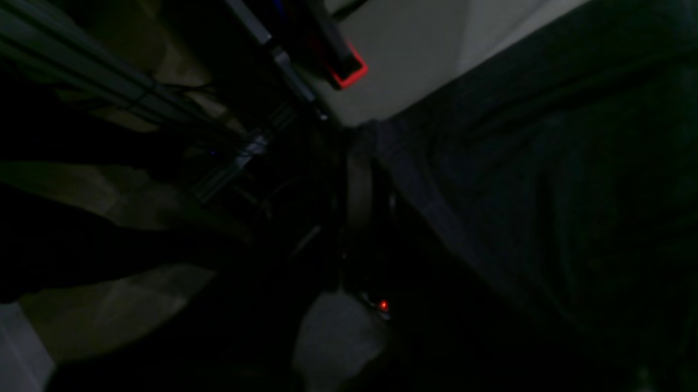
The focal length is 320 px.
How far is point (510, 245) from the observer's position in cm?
26.2

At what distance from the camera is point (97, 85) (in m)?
0.423

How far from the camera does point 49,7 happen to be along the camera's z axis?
0.343 metres

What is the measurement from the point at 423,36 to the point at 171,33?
115.3 cm

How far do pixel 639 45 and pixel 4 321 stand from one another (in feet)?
5.399

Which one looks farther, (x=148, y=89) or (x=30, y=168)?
(x=30, y=168)

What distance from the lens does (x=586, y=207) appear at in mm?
262

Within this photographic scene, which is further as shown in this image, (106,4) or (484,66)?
(106,4)

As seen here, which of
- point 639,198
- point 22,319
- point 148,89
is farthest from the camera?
point 22,319

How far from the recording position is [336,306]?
101.1cm

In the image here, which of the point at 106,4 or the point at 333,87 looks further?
the point at 106,4

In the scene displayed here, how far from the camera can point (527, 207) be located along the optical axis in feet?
0.864

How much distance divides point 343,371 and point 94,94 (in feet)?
3.138

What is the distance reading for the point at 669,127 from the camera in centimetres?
26.3

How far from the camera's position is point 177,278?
1028mm

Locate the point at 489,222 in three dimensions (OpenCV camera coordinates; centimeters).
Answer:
(11.8, 2.2, 26.4)

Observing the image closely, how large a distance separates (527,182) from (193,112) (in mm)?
617

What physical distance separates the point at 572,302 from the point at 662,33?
0.247 m

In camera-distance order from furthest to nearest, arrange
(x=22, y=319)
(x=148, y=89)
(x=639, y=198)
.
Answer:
1. (x=22, y=319)
2. (x=148, y=89)
3. (x=639, y=198)

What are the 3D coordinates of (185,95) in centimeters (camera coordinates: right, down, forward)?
(-55.2, -33.9, 106.8)

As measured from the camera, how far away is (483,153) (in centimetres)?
26.8

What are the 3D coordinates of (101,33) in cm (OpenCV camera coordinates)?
(-88.3, -57.8, 111.3)

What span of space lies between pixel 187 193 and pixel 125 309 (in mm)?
438
